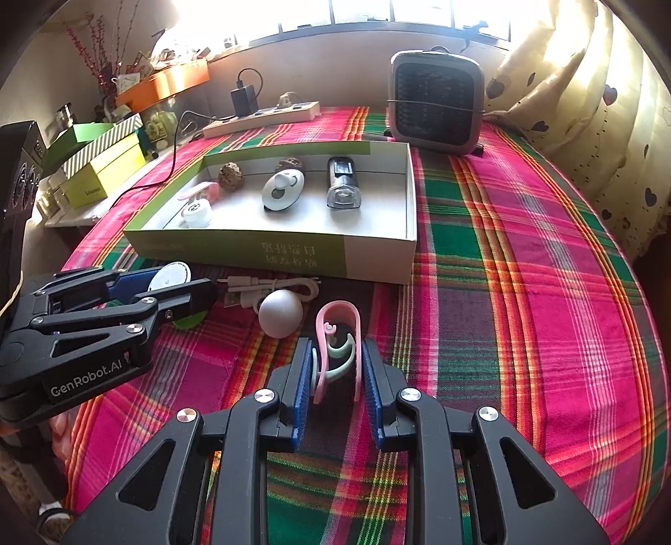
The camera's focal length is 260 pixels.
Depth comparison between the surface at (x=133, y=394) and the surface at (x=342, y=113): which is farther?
The surface at (x=342, y=113)
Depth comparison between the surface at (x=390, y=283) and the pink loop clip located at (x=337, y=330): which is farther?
The surface at (x=390, y=283)
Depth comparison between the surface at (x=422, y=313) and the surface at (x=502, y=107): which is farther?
The surface at (x=502, y=107)
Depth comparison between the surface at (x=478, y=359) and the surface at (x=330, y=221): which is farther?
The surface at (x=330, y=221)
